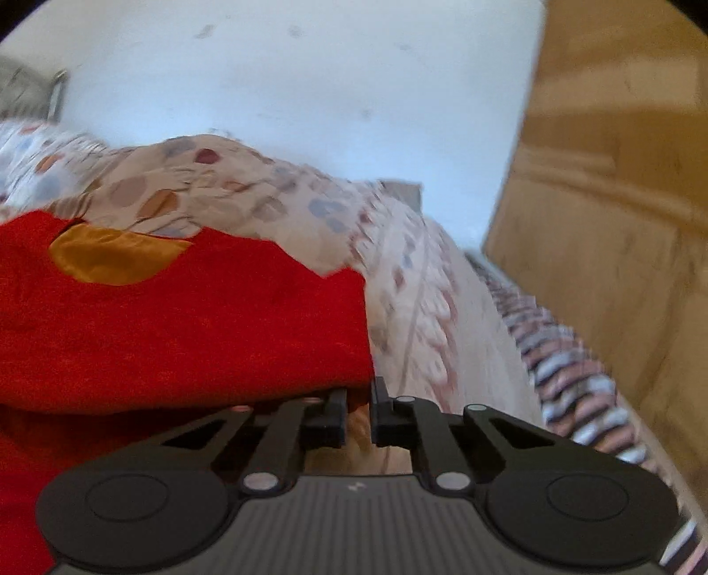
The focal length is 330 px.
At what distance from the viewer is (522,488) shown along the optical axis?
49 millimetres

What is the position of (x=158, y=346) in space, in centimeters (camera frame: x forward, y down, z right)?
(15.2, 2.1, -10.6)

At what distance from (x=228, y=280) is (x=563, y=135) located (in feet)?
3.61

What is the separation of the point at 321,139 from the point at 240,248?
1.08 m

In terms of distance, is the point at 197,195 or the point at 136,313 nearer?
the point at 136,313

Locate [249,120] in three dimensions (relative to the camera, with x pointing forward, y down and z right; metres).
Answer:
(1.126, -0.756, -0.434)

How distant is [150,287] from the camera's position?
0.652ft

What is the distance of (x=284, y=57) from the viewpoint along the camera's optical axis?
1.01 meters

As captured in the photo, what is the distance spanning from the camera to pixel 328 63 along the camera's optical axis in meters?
1.03

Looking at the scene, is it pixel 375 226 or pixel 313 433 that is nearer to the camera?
pixel 313 433

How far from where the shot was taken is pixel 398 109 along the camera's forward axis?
111.2 cm

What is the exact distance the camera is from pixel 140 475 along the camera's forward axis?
0.05 m

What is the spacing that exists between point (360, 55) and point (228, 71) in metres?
0.55

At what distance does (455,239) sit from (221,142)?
1.06m

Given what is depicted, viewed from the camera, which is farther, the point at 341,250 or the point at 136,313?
the point at 341,250

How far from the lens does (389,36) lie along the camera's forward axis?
0.97 m

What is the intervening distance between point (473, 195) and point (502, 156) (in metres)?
0.22

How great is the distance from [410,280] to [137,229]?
31.5 cm

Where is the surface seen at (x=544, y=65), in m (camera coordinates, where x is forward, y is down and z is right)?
(0.893, -0.981, 0.764)

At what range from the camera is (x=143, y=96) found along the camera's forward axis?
1.03 metres

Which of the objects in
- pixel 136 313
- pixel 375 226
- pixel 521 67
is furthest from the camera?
pixel 521 67

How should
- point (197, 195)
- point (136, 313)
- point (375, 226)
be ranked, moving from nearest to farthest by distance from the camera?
1. point (136, 313)
2. point (197, 195)
3. point (375, 226)

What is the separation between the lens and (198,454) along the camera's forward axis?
61 mm
